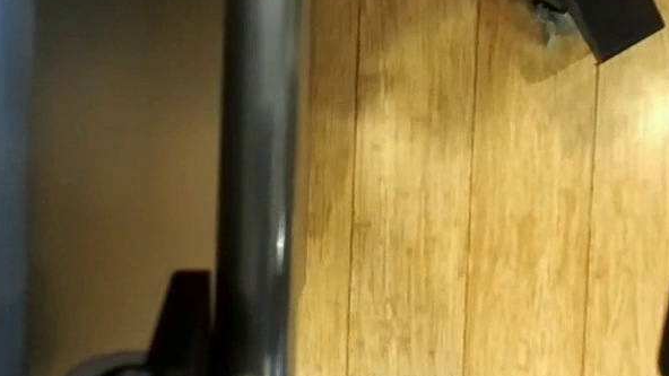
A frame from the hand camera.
How far does the bar handle at pixel (263, 143) lie from the point of view of this shot in mm? Leave out the unit.
140

What is the distance between the camera and pixel (248, 178) in mm? Leave out the unit.
140

How far does the bar handle at pixel (263, 143) sit from pixel (642, 250) in mm? Leave out the unit.
960

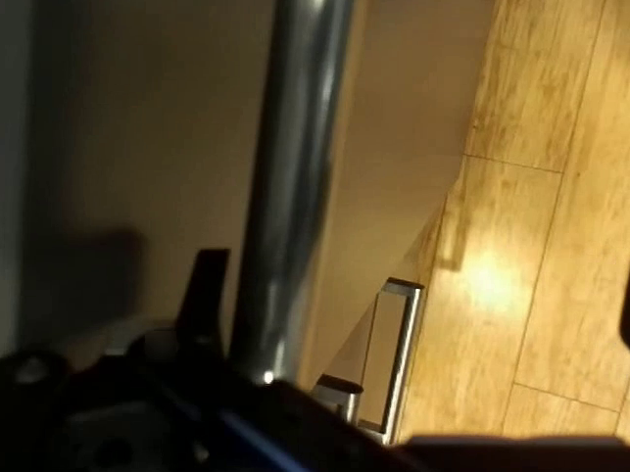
How far does pixel (555, 466) lie from the point of view of this shot in mm? Leave out the unit.
94

What is the distance between the camera and pixel (587, 354) in mm? Leave out the unit.
960

How far does pixel (533, 93) sit from pixel (555, 466) in mm? Leave out the unit.
875

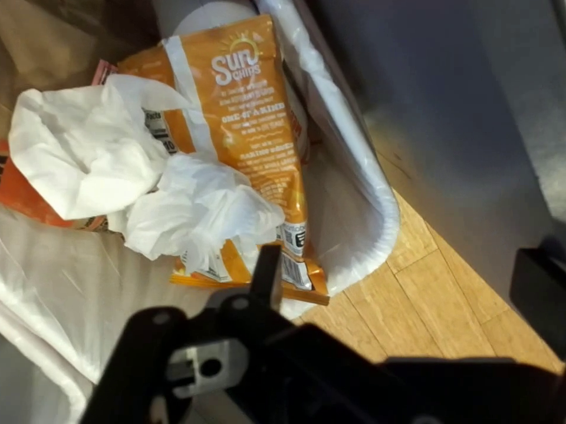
How far does pixel (403, 235) lie from the point of view of this shot in mm? Leave out the unit.
1102

What is the distance between the camera and pixel (450, 356) in mm? Leave out the unit.
1263

How far does pixel (403, 235) sit from pixel (529, 344) in mm? Leave out the unit.
579

